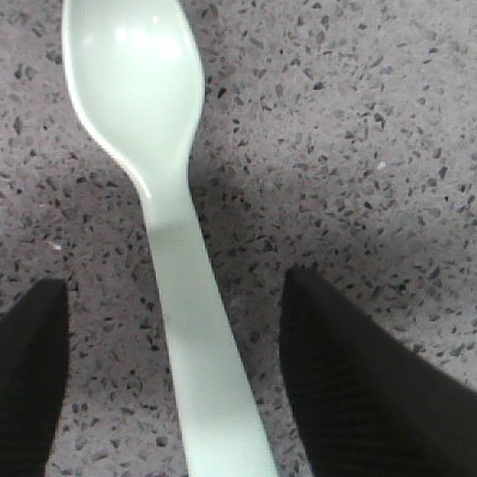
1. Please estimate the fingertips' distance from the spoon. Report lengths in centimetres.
About 6.0 cm
